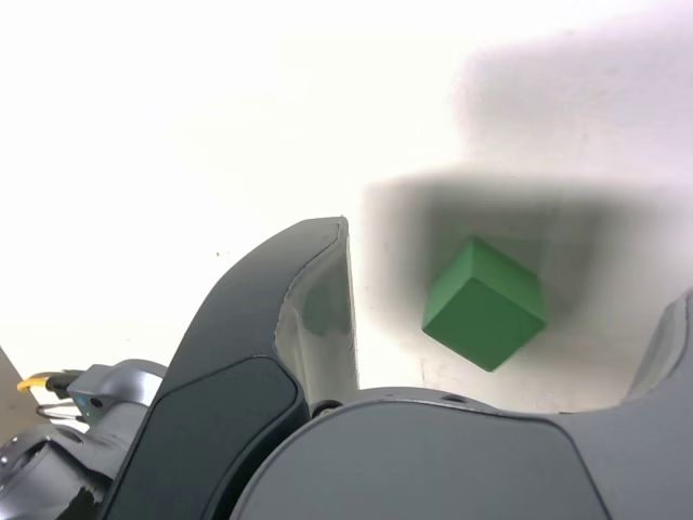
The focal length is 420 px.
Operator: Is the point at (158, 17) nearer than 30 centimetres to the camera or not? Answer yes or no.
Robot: yes
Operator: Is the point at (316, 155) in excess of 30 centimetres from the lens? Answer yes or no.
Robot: no
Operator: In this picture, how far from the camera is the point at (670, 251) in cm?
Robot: 19.0 centimetres
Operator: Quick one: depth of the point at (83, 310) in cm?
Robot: 32.8 centimetres
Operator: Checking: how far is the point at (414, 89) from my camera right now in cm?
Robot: 18.6 centimetres
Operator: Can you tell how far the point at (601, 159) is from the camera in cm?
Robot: 18.0 centimetres
